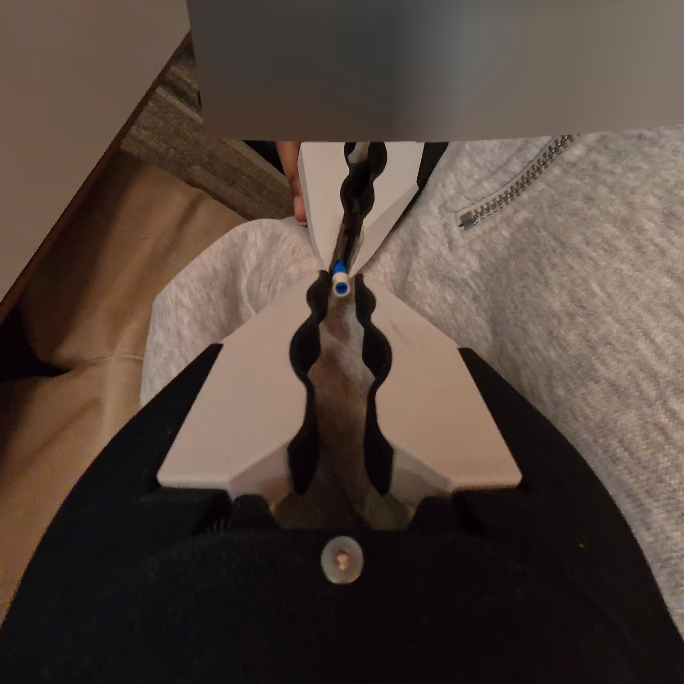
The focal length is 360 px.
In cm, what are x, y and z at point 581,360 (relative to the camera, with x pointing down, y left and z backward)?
(0.4, -6.1, -9.2)

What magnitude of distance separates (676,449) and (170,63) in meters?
0.377

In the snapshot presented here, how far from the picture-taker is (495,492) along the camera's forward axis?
6.5 centimetres

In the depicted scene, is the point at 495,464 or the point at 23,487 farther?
the point at 23,487

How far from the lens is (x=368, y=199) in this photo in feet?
0.549

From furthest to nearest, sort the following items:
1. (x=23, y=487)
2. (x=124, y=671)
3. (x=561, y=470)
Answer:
(x=23, y=487), (x=561, y=470), (x=124, y=671)

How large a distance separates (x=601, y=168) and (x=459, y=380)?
85mm

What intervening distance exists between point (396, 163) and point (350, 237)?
46 mm

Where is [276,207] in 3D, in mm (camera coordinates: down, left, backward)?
(-527, 248, -1353)

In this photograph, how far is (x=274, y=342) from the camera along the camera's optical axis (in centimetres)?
9.7

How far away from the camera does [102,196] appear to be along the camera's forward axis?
232 mm

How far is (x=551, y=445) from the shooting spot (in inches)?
2.83

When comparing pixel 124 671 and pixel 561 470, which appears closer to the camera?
pixel 124 671

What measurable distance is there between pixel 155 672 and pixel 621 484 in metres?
0.088

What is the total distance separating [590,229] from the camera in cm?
10.3

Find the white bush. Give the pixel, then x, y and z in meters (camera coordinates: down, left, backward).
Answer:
[341, 287], at (-0.025, 0.000, -0.156)

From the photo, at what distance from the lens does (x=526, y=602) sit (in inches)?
1.93

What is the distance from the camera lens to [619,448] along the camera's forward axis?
0.265ft
